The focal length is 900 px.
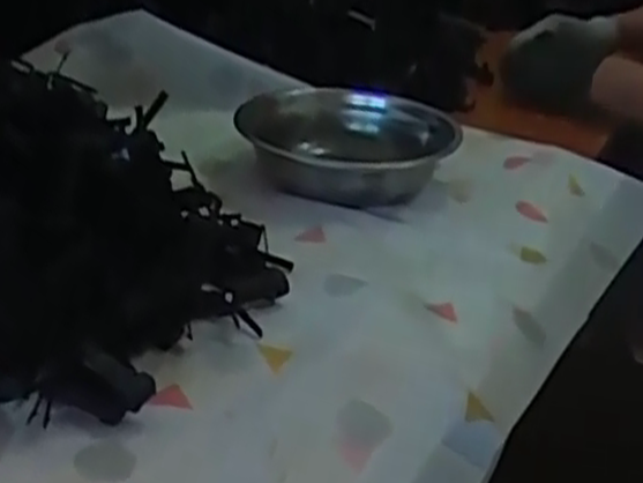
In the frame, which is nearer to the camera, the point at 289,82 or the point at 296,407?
the point at 296,407

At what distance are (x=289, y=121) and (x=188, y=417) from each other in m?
0.41

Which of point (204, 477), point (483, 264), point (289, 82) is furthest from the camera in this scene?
point (289, 82)

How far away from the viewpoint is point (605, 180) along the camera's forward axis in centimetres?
88.6

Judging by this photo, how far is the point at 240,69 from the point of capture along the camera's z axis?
971 millimetres

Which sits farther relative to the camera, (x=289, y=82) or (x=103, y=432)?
(x=289, y=82)

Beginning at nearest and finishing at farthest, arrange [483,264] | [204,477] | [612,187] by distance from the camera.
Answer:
[204,477]
[483,264]
[612,187]

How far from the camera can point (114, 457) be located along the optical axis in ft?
1.58

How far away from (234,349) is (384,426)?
12.3cm

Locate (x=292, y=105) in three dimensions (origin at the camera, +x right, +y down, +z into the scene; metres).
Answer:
(-0.028, -0.130, 0.861)

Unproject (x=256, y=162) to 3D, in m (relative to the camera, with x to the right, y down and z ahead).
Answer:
(-0.058, -0.071, 0.806)

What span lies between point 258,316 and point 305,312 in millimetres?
33

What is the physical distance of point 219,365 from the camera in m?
0.57

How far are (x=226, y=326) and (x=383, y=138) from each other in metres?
0.36

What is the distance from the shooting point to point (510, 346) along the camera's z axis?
0.64 meters

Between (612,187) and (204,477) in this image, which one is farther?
(612,187)

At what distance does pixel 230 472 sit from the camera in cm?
47.2

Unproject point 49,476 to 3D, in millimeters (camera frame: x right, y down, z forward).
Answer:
(-143, 123, 467)

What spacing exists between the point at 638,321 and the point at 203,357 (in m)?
0.70

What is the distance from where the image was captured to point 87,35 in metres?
0.98

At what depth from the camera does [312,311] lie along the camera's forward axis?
2.018ft

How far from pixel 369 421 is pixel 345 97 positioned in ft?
1.48

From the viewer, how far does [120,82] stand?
0.99 meters
